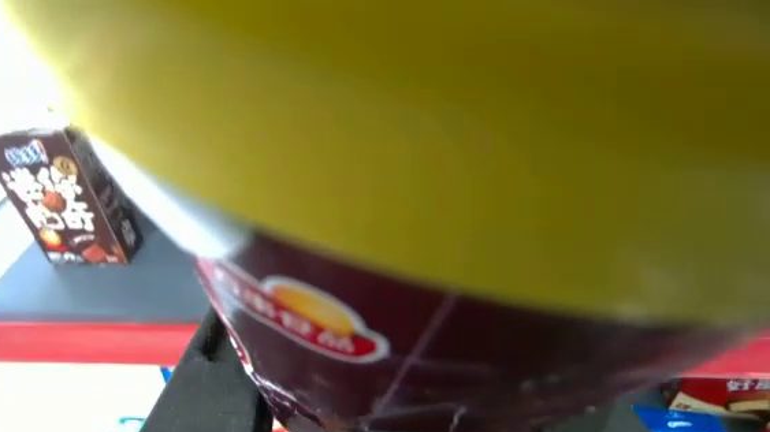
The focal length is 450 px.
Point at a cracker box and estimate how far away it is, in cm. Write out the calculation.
Position in the image: (66, 196)
Edge pixels: (24, 131), (109, 263)
Apparent span = √((109 - 24)² + (263 - 131)²) = 157 px
True span ≈ 14.4 cm
Distance = focal length × true span / apparent span = 450 × 14.4 / 157 = 41.3 cm
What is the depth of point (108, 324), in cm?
39.9
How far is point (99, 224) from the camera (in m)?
0.424
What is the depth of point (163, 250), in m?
0.467
